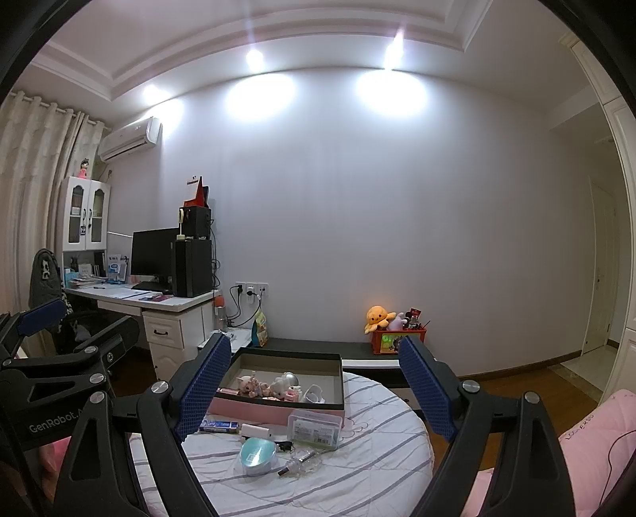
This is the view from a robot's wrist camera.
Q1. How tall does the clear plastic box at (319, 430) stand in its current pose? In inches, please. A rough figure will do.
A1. 2

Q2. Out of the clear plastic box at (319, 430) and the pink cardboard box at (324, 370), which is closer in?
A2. clear plastic box

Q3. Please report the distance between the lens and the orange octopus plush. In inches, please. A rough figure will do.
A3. 55

